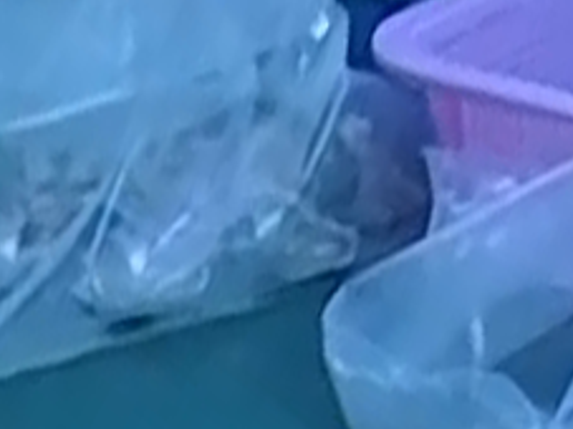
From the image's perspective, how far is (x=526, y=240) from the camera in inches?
21.88

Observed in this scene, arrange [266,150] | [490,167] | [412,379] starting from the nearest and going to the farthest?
[412,379] → [490,167] → [266,150]

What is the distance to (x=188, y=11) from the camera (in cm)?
61.9

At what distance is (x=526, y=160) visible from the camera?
0.577 meters

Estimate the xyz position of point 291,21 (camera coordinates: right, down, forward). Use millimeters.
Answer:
(2, -63, 639)

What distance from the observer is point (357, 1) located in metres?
0.668

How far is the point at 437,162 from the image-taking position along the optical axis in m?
0.607

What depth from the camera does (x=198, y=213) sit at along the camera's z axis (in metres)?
0.644

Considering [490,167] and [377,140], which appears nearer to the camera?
[490,167]

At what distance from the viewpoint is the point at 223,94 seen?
636mm

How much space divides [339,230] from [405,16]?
3.38 inches

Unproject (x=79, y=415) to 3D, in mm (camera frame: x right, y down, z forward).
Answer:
(-59, 58, 569)

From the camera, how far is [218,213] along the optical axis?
0.645m

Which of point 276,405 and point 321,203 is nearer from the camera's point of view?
point 276,405

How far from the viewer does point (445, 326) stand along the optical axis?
1.804ft

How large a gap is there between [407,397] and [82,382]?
0.112 m

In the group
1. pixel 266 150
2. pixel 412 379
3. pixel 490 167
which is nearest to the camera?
pixel 412 379

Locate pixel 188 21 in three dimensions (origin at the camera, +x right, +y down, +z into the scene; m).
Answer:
(-0.031, -0.061, 0.621)

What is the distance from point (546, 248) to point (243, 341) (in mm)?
101

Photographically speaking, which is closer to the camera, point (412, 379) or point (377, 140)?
point (412, 379)

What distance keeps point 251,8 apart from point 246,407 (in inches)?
5.45

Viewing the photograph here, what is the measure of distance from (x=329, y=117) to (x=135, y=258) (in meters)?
0.091

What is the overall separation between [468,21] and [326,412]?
0.567ft
